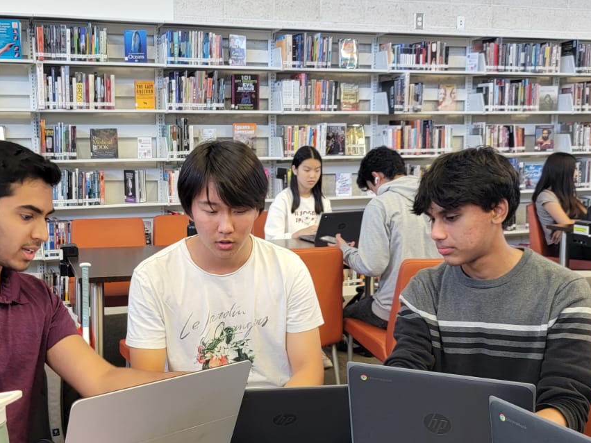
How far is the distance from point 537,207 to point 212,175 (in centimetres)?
382

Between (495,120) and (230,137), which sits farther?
(495,120)

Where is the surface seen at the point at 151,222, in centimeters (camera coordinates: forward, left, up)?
(544, 113, -1)

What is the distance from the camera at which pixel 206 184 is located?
1.55 meters

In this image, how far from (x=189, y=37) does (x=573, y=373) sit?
429 centimetres

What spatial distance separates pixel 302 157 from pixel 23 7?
2.30m

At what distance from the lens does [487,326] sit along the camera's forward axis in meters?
1.47

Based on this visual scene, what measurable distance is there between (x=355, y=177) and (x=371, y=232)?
2.98m

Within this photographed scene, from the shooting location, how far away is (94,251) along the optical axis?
11.7 ft

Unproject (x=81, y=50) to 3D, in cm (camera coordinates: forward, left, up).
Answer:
(485, 150, 120)

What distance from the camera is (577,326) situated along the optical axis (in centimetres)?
141

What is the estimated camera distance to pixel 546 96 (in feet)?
20.8

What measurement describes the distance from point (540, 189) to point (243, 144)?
3714 mm

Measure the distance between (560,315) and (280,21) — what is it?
181 inches

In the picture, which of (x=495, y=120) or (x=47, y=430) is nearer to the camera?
(x=47, y=430)

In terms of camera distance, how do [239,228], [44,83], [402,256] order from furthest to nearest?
1. [44,83]
2. [402,256]
3. [239,228]

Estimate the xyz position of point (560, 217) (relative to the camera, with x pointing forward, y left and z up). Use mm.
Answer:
(4729, -1740, 25)

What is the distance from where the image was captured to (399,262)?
10.2 ft

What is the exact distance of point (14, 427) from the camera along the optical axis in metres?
1.35

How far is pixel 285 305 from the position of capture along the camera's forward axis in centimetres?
175

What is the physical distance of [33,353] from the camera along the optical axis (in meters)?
1.41

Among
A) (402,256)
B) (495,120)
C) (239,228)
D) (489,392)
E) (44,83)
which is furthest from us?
(495,120)
